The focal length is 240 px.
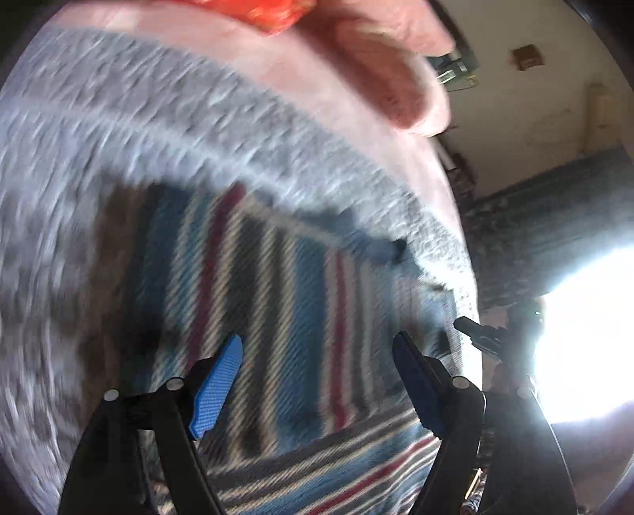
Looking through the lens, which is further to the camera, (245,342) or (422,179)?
(422,179)

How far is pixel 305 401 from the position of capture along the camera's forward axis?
0.519ft

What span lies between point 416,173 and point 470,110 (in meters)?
1.55

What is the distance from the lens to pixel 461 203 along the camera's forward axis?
2.16 metres

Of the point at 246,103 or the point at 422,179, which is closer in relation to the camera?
the point at 246,103

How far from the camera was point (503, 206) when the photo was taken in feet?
6.29

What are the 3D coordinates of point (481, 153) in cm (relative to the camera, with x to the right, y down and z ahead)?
(152.8, -108.0, 168.3)

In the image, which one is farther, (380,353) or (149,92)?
(380,353)

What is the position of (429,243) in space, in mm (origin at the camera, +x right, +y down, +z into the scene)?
(224, -53, 448)

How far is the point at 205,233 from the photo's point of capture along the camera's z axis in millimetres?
142

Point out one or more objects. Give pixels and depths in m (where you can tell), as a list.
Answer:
- striped garment [277,297]: 0.165 m
- grey textured bedspread [79,159]

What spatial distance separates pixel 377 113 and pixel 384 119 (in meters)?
0.03

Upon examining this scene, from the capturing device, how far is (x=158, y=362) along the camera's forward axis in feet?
0.35

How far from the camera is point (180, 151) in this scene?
0.14 metres

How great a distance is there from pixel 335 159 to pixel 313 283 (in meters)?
0.18

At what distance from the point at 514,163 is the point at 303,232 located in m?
2.69

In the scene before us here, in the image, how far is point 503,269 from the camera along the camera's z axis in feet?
6.13

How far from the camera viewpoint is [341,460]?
0.17 metres
